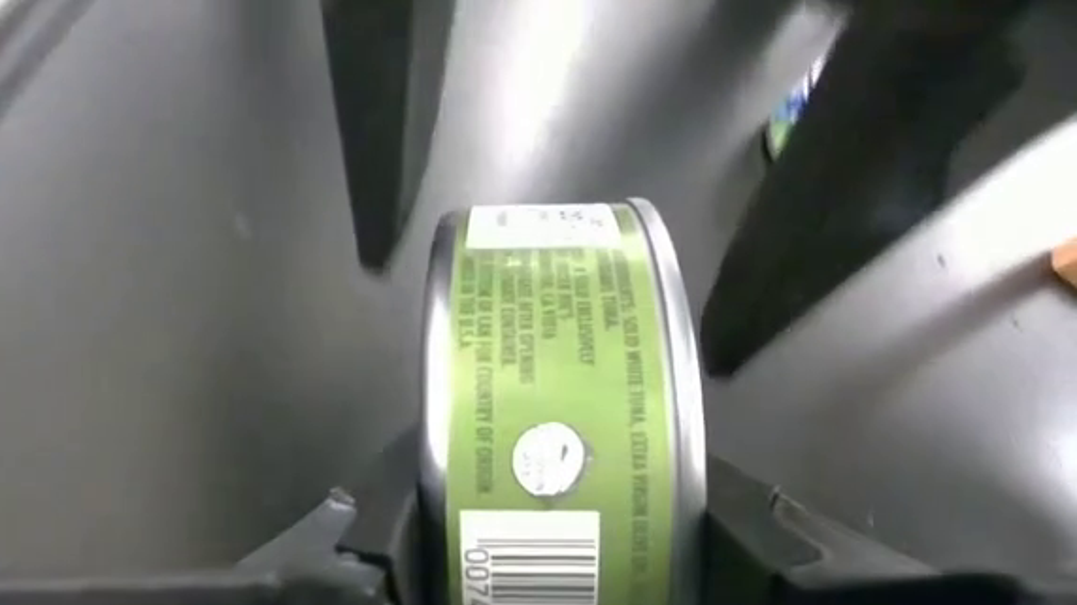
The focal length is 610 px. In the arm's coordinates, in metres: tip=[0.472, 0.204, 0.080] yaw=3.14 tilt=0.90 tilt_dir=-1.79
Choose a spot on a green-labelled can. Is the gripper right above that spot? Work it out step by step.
Green-labelled can: pixel (559, 470)
Spot straight below the gripper: (528, 442)
Gap right in the image ≈ -0.010 m (measured parallel to the ground, though from here the point appears right of the landing spot)
Gap up in the image ≈ -0.017 m
Image right, in the arm's axes = (cos(yaw), sin(yaw)) = (cos(3.14), sin(3.14)) = (-1.000, 0.002)
Image up, in the arm's axes = (-sin(yaw), cos(yaw)) = (-0.002, -1.000)
Move = gap right * image right + gap up * image up = -0.010 * (-1.000, 0.002) + (-0.017) * (-0.002, -1.000) = (0.010, 0.017) m
Target = tip + move = (0.472, 0.204) + (0.010, 0.017) = (0.482, 0.221) m
Length of the move = sqrt(0.010^2 + 0.017^2) = 0.01972 m
Lined up (within 0.02 m)? 0.01972 < 0.02, so yes
